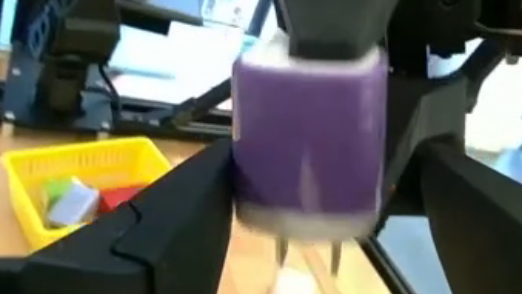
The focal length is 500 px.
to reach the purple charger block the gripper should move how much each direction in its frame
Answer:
left: 0.2 inches, up: 0.8 inches, back: 0.5 inches
